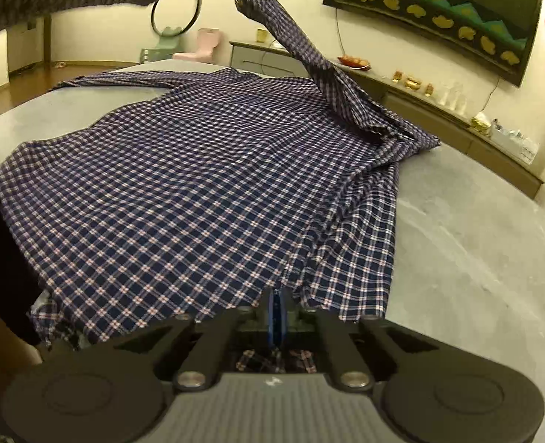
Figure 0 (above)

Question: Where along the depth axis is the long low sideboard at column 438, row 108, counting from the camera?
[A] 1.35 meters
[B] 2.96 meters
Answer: A

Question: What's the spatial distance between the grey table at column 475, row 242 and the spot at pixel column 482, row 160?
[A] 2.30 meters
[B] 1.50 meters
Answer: B

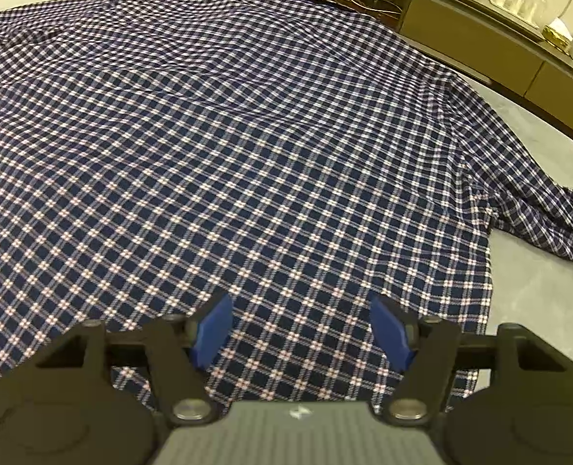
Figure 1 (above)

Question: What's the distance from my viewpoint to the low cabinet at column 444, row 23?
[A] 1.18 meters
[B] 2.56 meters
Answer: A

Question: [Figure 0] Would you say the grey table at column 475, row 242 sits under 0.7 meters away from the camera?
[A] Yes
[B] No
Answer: A

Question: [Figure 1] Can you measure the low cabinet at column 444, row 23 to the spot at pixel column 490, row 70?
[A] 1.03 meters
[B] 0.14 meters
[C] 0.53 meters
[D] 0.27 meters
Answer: D

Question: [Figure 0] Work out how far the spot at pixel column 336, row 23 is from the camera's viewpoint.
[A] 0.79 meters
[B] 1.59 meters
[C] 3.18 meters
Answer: B

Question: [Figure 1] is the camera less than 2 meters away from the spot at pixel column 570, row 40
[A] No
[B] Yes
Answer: B

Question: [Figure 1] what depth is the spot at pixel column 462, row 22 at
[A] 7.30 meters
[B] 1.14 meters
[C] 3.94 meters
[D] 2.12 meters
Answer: B

